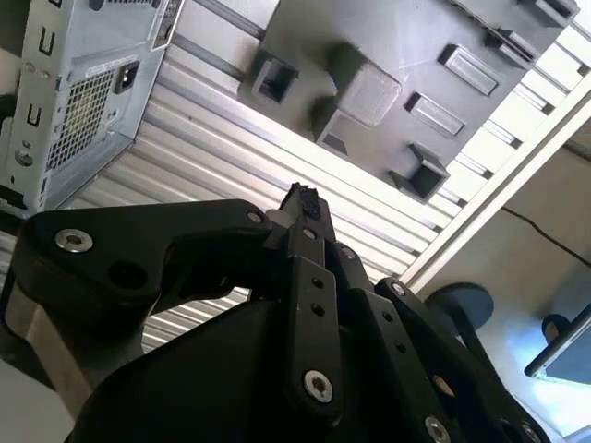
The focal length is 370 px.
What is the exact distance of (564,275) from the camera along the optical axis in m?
1.50

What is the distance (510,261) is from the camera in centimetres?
145.7

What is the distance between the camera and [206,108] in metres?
0.35

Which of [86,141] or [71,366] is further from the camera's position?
[86,141]

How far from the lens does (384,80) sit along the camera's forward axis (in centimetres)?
19.7

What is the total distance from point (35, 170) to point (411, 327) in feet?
0.67

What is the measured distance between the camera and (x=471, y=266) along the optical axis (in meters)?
1.47

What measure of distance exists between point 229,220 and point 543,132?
38.2 cm

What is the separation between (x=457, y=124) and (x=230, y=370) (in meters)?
0.34

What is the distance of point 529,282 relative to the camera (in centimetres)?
152.2

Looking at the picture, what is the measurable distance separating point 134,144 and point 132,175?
3.6 cm

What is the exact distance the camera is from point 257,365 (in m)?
0.07

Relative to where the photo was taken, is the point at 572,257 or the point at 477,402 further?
the point at 572,257

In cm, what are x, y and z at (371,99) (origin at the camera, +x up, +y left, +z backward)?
(6.7, -4.3, -20.2)

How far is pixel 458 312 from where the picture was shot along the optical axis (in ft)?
5.19

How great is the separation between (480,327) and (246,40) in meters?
1.71

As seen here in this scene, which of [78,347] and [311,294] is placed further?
[311,294]

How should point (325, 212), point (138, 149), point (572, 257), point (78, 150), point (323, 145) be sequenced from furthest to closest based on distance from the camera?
point (572, 257) → point (138, 149) → point (323, 145) → point (78, 150) → point (325, 212)

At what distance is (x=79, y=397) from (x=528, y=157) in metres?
0.43

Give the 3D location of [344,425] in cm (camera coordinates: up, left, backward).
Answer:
(-3.6, -0.9, -6.5)

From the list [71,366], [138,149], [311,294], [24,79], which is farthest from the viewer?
[138,149]

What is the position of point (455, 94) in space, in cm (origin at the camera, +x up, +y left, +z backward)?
(11.6, -14.8, -33.2)

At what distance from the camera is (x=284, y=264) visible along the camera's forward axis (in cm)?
10.0
